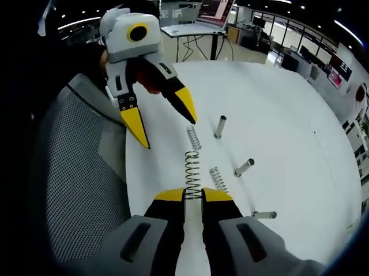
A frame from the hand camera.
Based on this photo, what's the distance between the spot at pixel (180, 195) and the white table seen at (277, 104)? [mm] Answer in JSON.
Answer:
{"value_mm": 427}
Tell me if the spot at pixel (180, 195) is nearer to the camera than 50 mm. Answer in JSON.
Answer:
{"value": false}
Who's farther from the camera here, the spot at pixel (284, 186) or the white table seen at (277, 104)? Answer in JSON.
Answer:
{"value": "white table seen at (277, 104)"}
Find the depth of the spot at pixel (152, 176). [mm] Answer in JSON.
Answer:
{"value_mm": 207}
Which of the spot at pixel (271, 121) or the spot at pixel (277, 155) is the shorter distance from the camera? Answer in JSON.
Answer:
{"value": "spot at pixel (277, 155)"}
The spot at pixel (256, 125) and the spot at pixel (233, 164): which one is nearer to the camera? Answer in JSON.
Answer:
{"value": "spot at pixel (233, 164)"}
